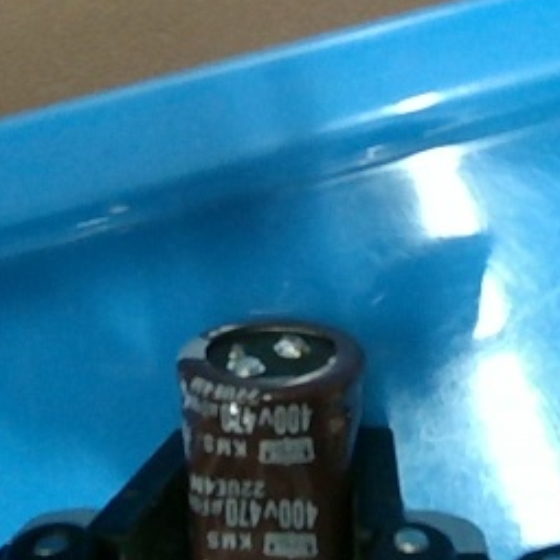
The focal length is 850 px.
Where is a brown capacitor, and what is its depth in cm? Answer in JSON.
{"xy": [269, 493], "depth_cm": 12.5}
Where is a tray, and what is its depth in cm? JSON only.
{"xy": [58, 196], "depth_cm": 11.4}
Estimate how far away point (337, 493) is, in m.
0.127
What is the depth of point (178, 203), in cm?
14.5
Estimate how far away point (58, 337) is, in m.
0.149
